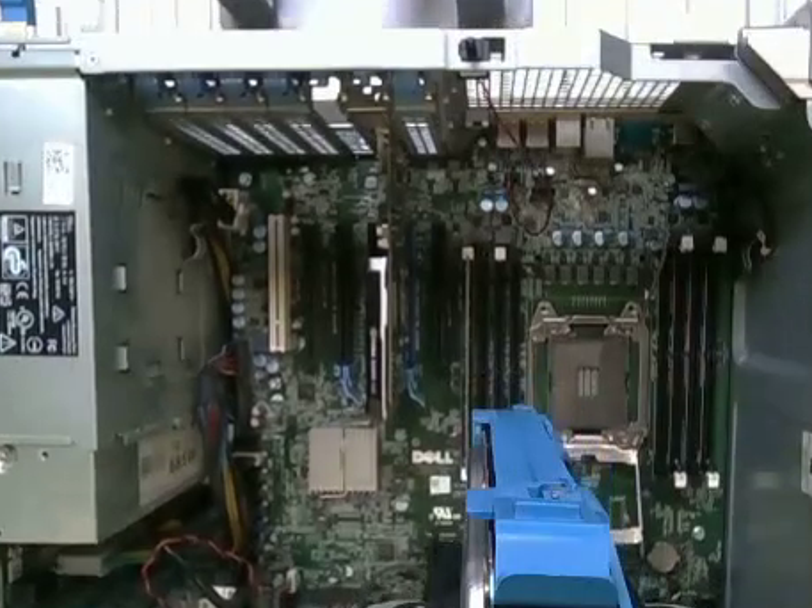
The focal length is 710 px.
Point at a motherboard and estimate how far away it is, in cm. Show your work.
Position in the image: (450, 294)
Edge pixels: (240, 381), (725, 367)
Size in the image = √((725 − 240)² + (381 − 367)²) = 485 px
Actual size ≈ 31.5 cm
Depth = focal length × actual size ÷ size in the image = 710 × 31.5 ÷ 485 = 46.1 cm
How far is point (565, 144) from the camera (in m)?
0.419
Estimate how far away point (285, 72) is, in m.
0.304
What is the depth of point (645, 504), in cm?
46.2
